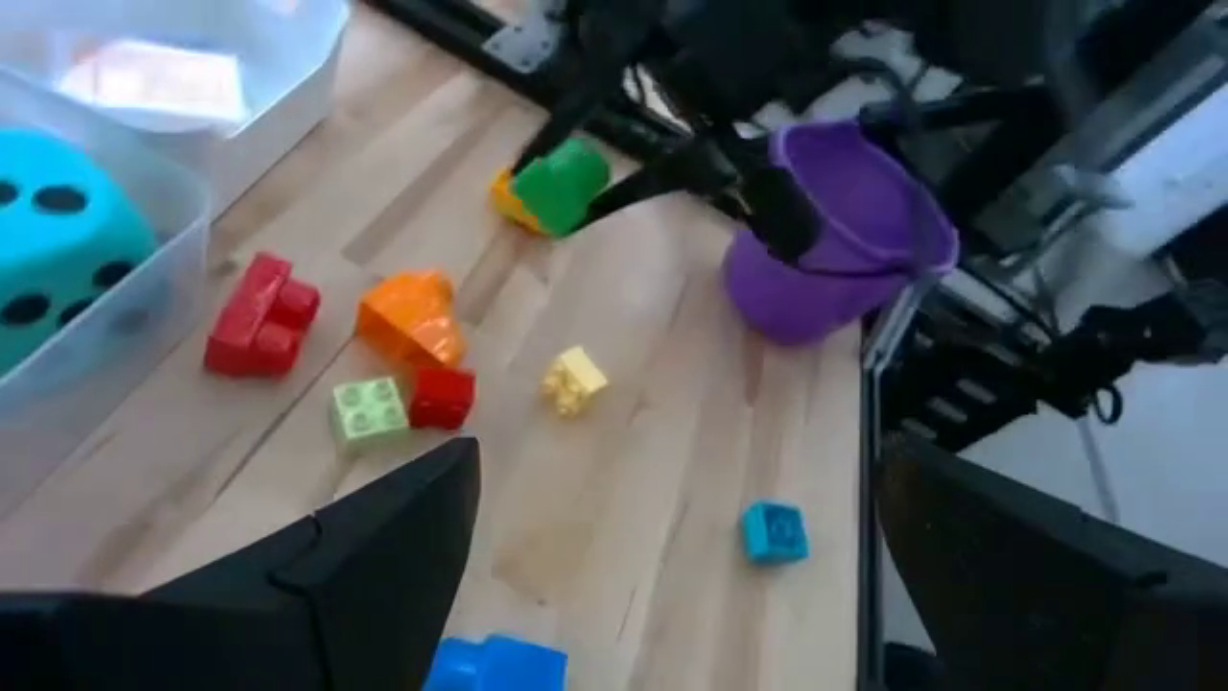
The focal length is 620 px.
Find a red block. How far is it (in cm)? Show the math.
Pixel: (265, 317)
Edge pixels: (241, 375), (289, 264)
Apparent size = √((289 − 241)² + (375 − 264)²) = 121 px
Actual size ≈ 6.5 cm
Depth = focal length × actual size / apparent size = 620 × 6.5 / 121 = 33.3 cm
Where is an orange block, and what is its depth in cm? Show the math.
Pixel: (407, 327)
Edge pixels: (355, 326), (454, 317)
Apparent size = √((454 − 355)² + (326 − 317)²) = 99 px
Actual size ≈ 5.8 cm
Depth = focal length × actual size / apparent size = 620 × 5.8 / 99 = 36.3 cm
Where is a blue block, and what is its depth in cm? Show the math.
Pixel: (774, 528)
Edge pixels: (743, 532), (804, 532)
Apparent size = 804 − 743 = 61 px
Actual size ≈ 4.0 cm
Depth = focal length × actual size / apparent size = 620 × 4.0 / 61 = 40.7 cm
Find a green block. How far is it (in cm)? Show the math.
Pixel: (561, 181)
Edge pixels: (534, 214), (596, 151)
Apparent size = √((596 − 534)² + (214 − 151)²) = 88 px
Actual size ≈ 3.9 cm
Depth = focal length × actual size / apparent size = 620 × 3.9 / 88 = 27.5 cm
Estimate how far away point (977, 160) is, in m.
0.556
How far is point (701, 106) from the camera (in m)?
0.277
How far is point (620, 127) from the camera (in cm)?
60.2
